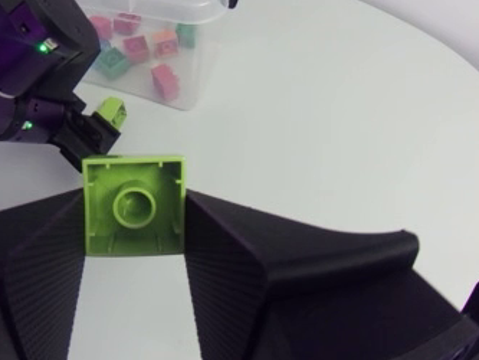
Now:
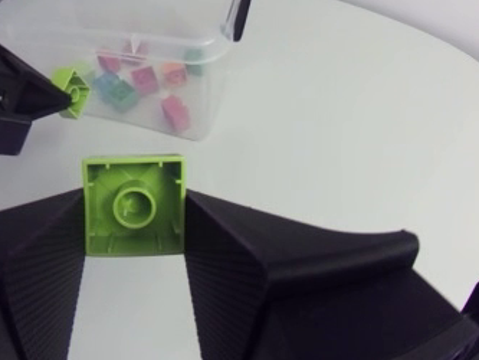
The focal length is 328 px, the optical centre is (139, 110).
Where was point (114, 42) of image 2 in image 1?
[111, 1]
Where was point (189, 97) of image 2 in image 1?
[179, 66]
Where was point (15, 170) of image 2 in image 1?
hidden
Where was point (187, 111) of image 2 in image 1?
[177, 80]
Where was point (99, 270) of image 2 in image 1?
hidden
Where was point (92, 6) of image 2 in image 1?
out of view
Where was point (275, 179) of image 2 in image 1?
[261, 152]
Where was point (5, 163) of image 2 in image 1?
out of view
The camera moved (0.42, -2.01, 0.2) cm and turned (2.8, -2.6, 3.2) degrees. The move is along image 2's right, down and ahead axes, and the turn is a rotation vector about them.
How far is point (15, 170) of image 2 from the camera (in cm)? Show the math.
Match in image 1: hidden, so can't triangulate
Depth by eye: about 42.0 cm
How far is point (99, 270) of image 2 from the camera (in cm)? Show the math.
Match in image 1: hidden, so can't triangulate
Depth by eye: about 31.8 cm
